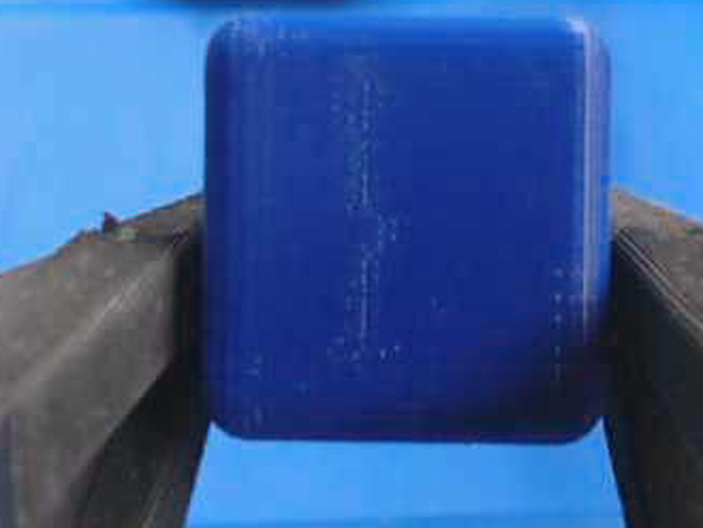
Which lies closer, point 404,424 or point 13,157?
point 404,424

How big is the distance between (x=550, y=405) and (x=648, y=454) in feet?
0.04

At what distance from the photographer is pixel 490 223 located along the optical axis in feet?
0.42

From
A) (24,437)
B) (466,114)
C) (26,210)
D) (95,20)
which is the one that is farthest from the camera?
(95,20)

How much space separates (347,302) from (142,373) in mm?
20

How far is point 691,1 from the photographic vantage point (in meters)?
0.64

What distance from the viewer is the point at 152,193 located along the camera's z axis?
558mm

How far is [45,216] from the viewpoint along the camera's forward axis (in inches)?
21.66

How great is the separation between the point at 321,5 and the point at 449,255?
517mm

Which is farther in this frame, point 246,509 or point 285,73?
point 246,509

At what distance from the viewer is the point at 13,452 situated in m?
0.09

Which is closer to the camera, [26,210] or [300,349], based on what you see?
[300,349]

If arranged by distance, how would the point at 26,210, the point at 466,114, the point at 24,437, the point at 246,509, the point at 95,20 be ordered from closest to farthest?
the point at 24,437 → the point at 466,114 → the point at 246,509 → the point at 26,210 → the point at 95,20

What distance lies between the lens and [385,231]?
128 millimetres

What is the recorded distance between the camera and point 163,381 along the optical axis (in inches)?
5.54

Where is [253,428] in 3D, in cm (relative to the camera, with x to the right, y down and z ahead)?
(-0.9, 1.6, 13.1)

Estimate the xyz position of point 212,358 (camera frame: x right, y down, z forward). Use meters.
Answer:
(-0.013, 0.009, 0.132)

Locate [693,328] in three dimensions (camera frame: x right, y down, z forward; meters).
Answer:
(0.027, 0.005, 0.109)

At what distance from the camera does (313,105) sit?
0.419 feet

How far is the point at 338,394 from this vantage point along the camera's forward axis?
130 millimetres

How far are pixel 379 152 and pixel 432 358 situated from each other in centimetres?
2.0

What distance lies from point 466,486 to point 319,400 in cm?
35.6

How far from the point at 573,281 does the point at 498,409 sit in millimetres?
14
